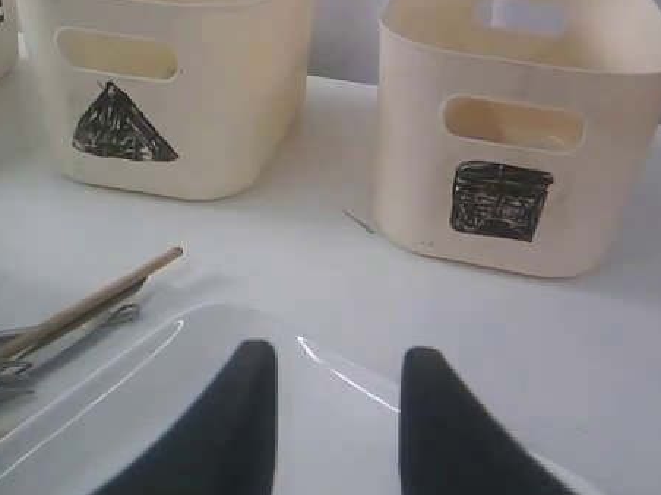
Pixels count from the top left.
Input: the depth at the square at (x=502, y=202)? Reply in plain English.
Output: 0.399 metres, roughly.
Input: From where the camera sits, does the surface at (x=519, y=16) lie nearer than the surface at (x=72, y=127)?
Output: No.
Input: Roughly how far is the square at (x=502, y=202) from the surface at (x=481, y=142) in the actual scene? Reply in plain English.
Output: 0.040 metres
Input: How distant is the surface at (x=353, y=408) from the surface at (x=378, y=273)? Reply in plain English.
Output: I get 0.108 metres.
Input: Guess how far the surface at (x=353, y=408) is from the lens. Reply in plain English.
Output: Somewhere near 0.340 metres.
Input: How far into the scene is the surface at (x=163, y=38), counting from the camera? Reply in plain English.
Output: 0.400 metres.
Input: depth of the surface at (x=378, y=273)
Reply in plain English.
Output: The camera is 0.429 metres from the surface at (x=378, y=273).
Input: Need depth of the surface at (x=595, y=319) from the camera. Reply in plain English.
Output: Close to 0.401 metres.
